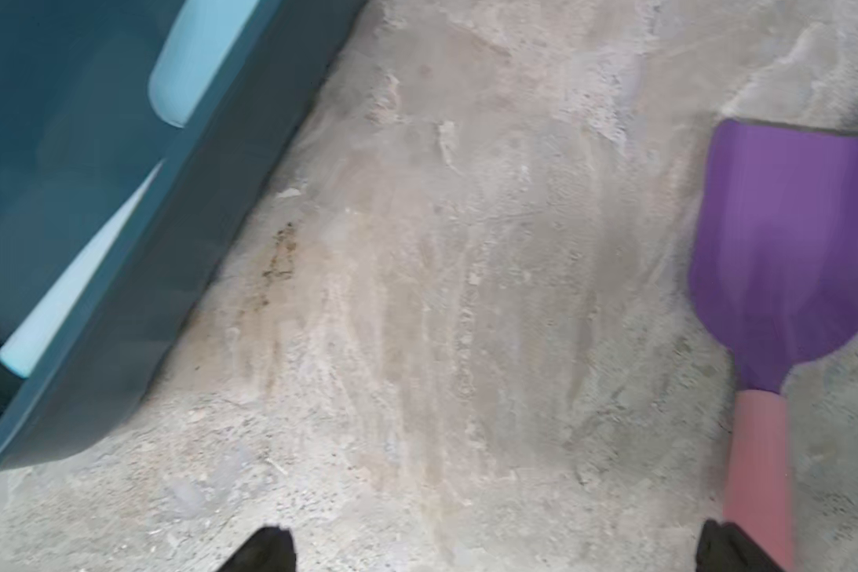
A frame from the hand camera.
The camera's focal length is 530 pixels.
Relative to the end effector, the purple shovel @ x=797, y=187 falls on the right.
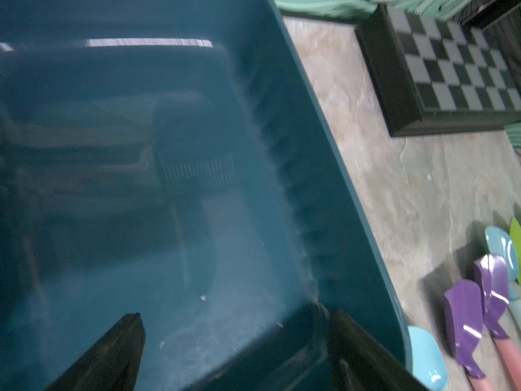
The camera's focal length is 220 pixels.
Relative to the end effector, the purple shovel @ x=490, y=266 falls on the right.
